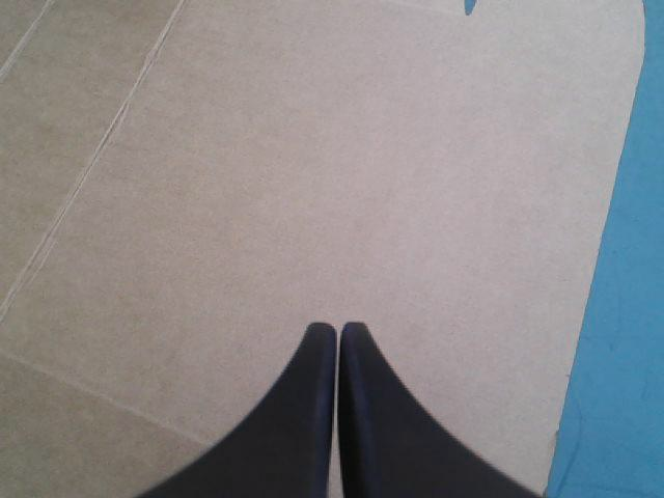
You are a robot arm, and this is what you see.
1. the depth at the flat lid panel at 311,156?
292 mm.
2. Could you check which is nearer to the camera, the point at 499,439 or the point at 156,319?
The point at 499,439.
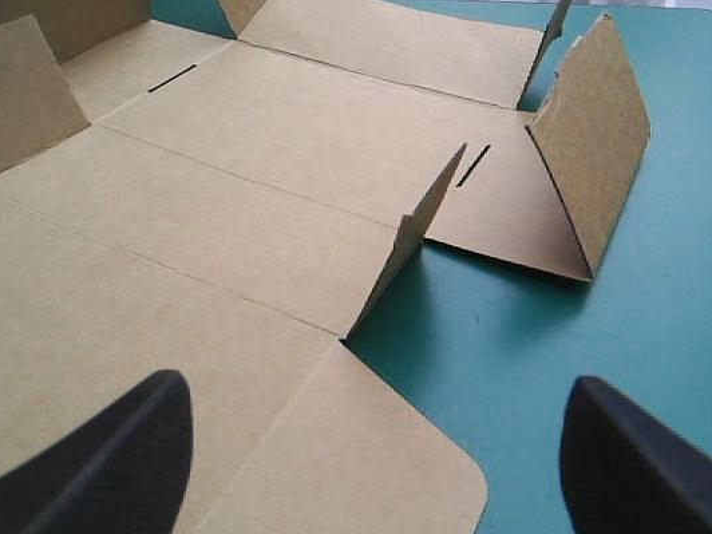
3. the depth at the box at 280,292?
377 mm.
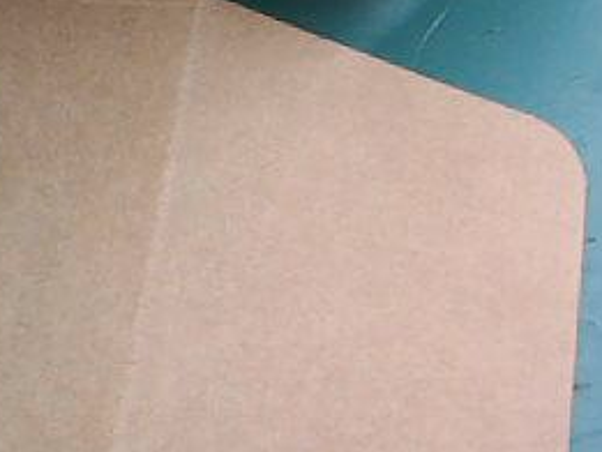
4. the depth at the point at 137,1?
292 mm.
